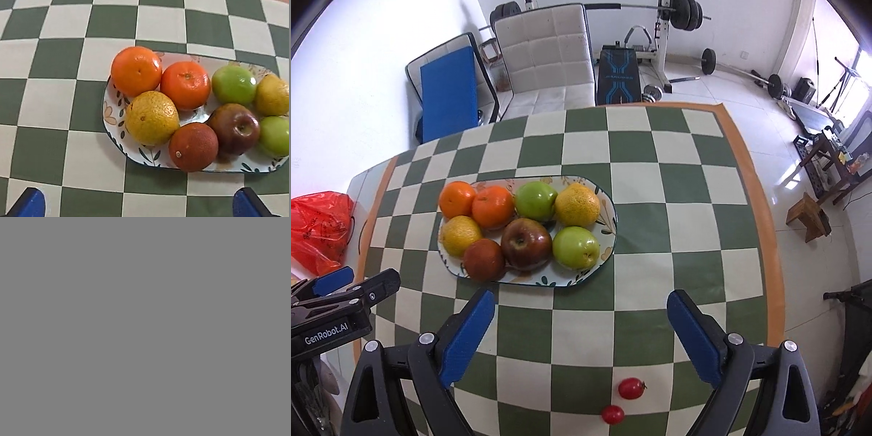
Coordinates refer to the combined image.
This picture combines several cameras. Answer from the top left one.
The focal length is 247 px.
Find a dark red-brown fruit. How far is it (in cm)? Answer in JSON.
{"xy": [192, 146], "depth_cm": 24.2}
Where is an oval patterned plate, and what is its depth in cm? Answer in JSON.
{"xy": [113, 124], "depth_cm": 29.7}
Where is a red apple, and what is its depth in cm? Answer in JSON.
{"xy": [235, 129], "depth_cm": 25.4}
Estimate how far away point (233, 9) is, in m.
0.387
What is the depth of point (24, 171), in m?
0.298
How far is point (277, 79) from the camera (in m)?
0.281
